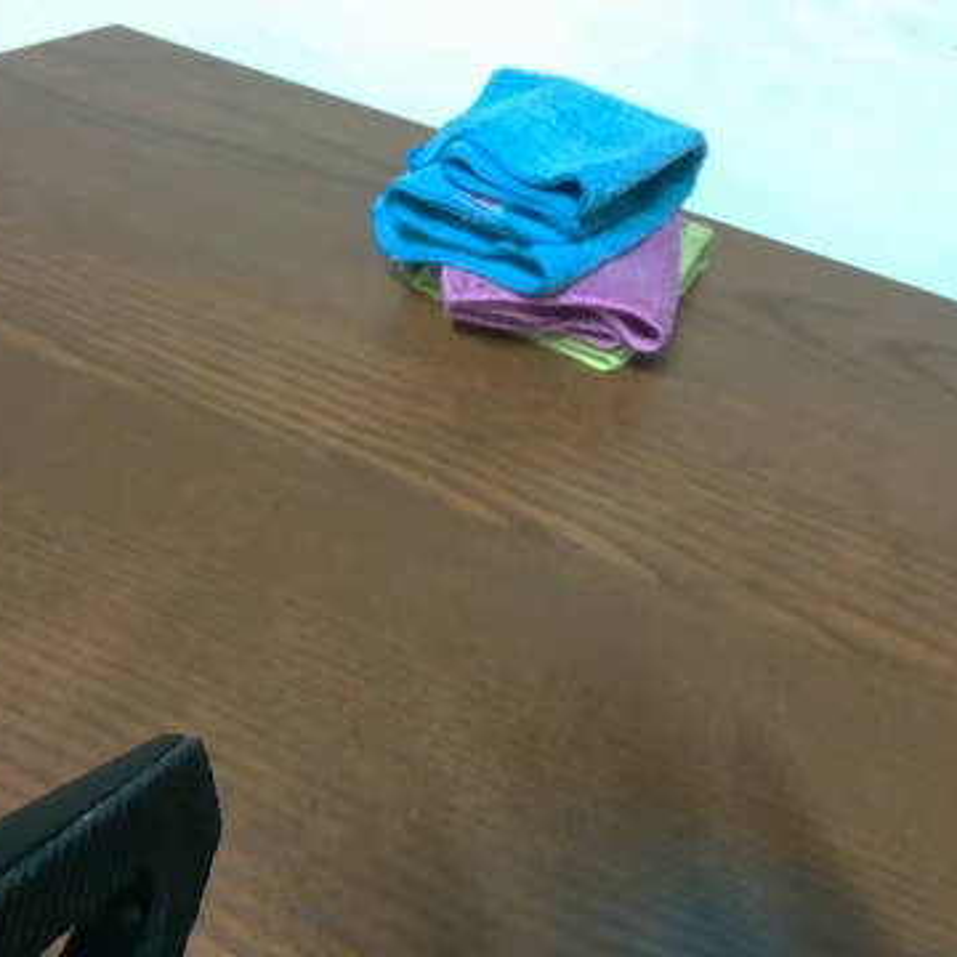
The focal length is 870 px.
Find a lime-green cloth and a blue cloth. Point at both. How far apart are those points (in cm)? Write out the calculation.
Lime-green cloth: at (607, 360), depth ≈ 42.2 cm
Blue cloth: at (554, 174), depth ≈ 38.4 cm
Offset in the image plane ≈ 8.1 cm
Depth offset = 42.2 - 38.4 = 3.8 cm
Distance = √(offset in the image plane² + depth offset²) = √(8.1² + 3.8²) = 8.9 cm
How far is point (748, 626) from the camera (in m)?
0.320
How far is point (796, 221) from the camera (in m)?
0.614
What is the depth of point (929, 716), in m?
0.307
